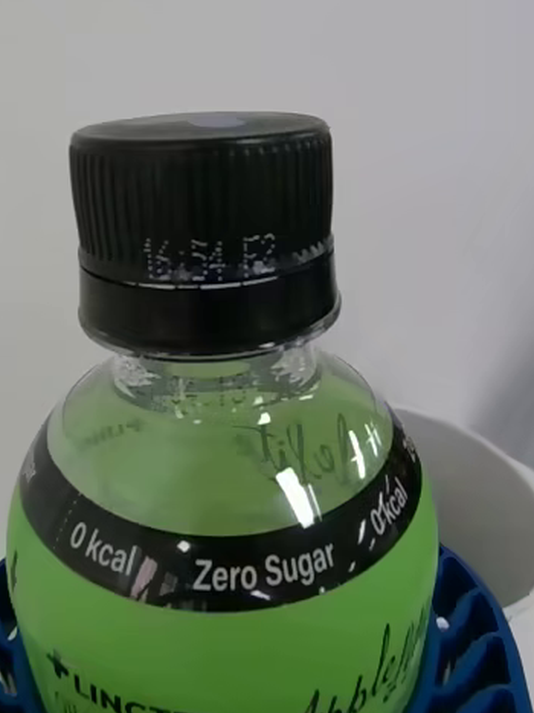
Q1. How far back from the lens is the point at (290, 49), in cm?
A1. Approximately 31.4 cm.

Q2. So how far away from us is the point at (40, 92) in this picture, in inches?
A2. Approximately 9.0 in.

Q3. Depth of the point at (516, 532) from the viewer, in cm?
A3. Approximately 45.3 cm.

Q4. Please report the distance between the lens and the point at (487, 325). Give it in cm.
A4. Approximately 65.4 cm.

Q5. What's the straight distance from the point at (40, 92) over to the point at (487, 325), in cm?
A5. Approximately 54.0 cm.

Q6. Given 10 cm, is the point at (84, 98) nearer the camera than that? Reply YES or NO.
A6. NO.

